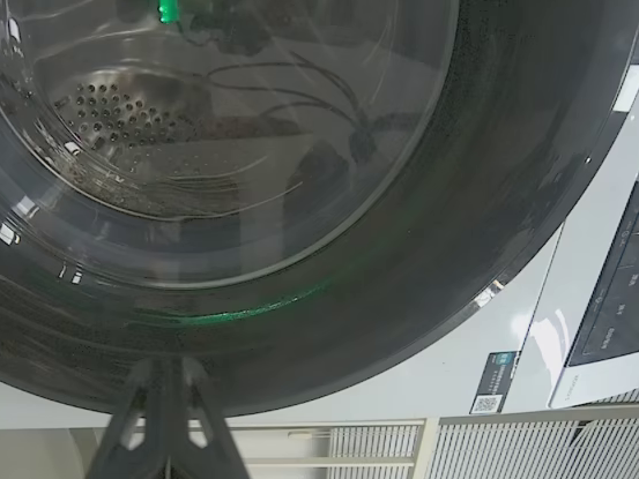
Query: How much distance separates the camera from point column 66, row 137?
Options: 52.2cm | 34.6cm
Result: 34.6cm
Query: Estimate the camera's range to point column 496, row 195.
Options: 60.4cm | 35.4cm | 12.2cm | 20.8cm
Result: 35.4cm
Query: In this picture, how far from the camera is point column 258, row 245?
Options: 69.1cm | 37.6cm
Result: 37.6cm
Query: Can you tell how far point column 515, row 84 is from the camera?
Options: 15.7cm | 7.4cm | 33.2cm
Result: 33.2cm
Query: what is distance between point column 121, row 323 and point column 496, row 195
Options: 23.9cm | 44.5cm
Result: 23.9cm
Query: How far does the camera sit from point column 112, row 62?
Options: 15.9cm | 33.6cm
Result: 33.6cm
